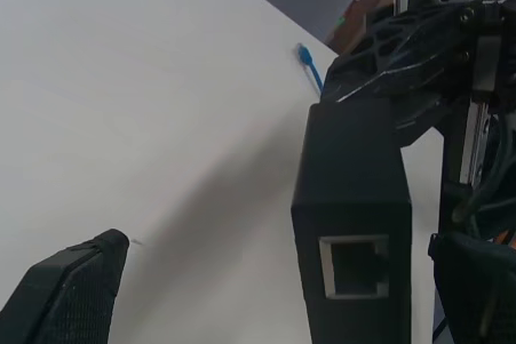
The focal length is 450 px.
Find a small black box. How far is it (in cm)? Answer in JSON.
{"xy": [350, 210], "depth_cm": 7.2}
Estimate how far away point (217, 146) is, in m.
0.293
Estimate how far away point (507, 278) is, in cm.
7.1
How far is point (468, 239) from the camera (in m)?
0.090
